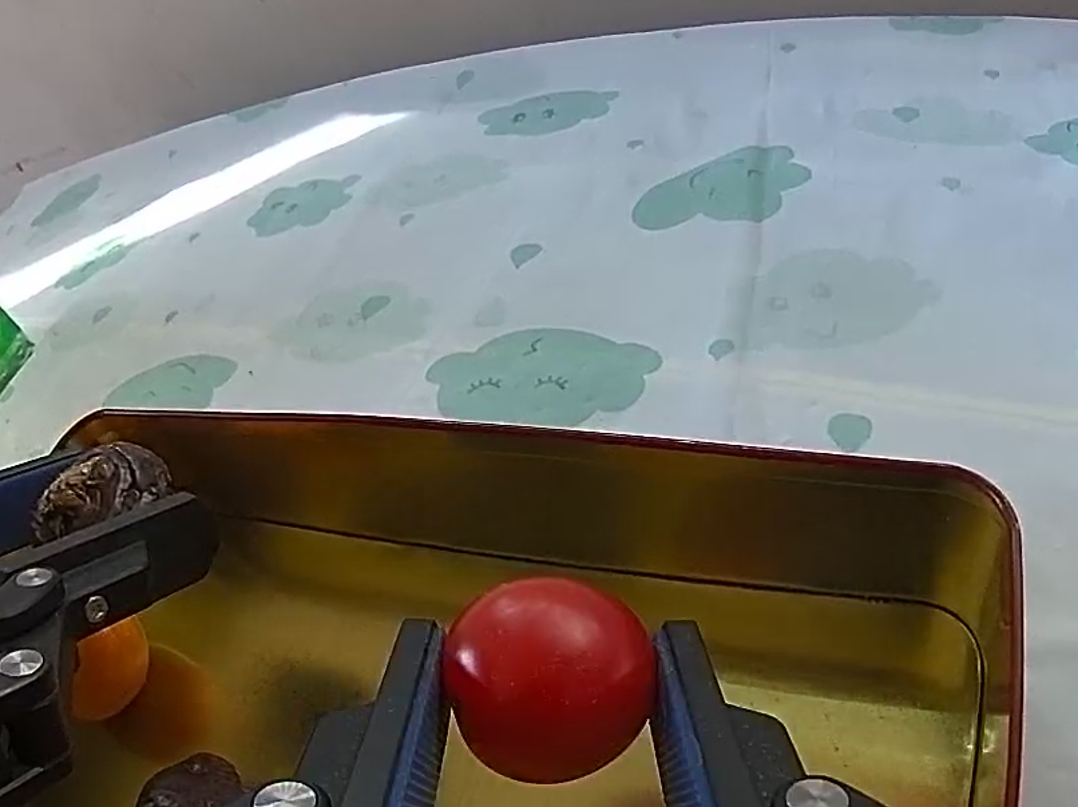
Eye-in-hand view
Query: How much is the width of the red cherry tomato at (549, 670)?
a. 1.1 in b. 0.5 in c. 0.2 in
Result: a. 1.1 in
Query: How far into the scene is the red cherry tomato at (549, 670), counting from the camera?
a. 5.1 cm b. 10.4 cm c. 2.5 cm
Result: b. 10.4 cm
